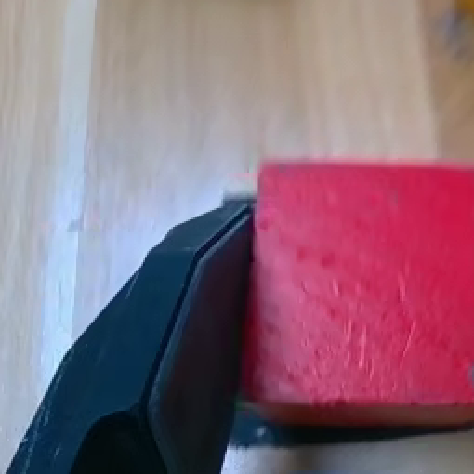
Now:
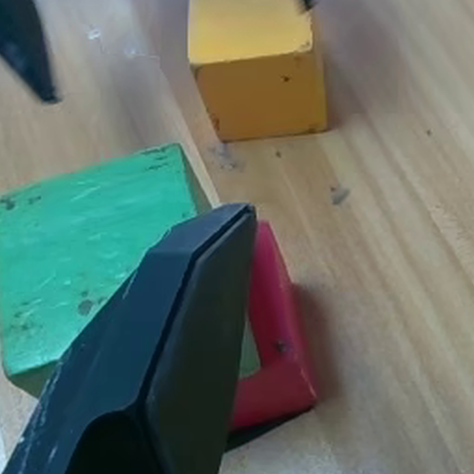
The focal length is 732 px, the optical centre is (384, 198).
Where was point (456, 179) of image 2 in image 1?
out of view
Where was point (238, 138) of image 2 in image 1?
out of view
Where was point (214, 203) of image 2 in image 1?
[421, 96]
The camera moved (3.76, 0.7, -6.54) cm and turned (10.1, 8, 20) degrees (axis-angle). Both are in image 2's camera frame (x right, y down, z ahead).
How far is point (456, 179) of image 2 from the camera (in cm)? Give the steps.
In image 1: out of view, so can't triangulate
Depth by eye ≈ 24.4 cm
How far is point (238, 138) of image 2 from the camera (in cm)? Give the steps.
In image 1: out of view, so can't triangulate
Depth by eye ≈ 25.5 cm
